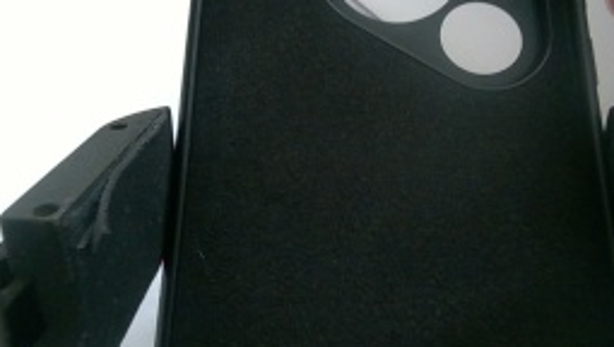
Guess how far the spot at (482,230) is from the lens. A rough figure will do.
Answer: I'd estimate 8 cm.
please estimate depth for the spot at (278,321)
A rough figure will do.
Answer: About 8 cm from the camera.
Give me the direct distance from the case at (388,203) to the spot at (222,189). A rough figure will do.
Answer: Best guess: 3 cm.
